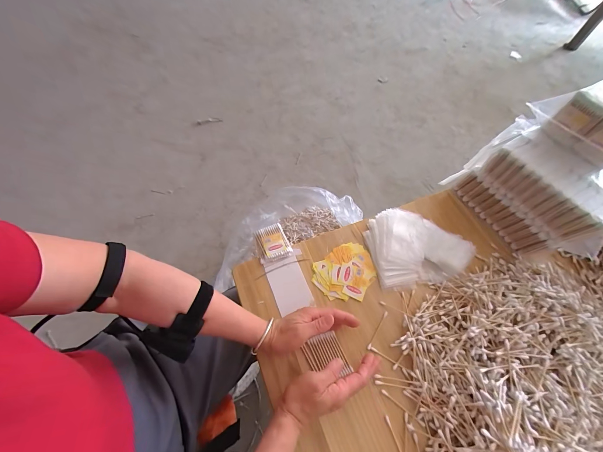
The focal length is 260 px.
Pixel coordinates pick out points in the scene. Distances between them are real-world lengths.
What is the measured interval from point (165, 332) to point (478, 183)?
592 mm

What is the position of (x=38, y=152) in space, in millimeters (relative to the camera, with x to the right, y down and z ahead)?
(-1241, -348, 1215)

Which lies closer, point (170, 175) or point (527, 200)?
point (527, 200)

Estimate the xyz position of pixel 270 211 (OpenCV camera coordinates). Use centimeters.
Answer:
(-10.9, -4.9, 89.9)

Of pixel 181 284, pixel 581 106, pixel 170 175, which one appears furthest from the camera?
pixel 170 175

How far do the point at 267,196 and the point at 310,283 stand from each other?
0.686 meters

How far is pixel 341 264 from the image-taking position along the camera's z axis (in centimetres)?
46.8

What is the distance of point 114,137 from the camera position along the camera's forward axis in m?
1.334

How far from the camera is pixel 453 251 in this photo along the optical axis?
460mm

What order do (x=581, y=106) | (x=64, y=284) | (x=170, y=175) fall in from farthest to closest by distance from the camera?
(x=170, y=175), (x=581, y=106), (x=64, y=284)

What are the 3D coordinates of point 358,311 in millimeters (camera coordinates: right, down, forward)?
(96, 144, 434)

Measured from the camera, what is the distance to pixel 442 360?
38.1cm

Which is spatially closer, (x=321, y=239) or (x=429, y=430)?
(x=429, y=430)

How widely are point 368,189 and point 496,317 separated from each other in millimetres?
883

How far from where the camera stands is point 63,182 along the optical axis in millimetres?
1228

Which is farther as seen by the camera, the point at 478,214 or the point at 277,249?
the point at 478,214

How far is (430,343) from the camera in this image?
39.1 centimetres

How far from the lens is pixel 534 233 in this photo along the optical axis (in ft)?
1.476

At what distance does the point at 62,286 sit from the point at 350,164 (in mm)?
1169

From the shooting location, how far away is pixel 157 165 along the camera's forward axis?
131.3cm

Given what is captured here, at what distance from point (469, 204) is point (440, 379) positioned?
1.157 feet

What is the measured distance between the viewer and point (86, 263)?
0.860 ft

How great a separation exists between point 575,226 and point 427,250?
210 millimetres
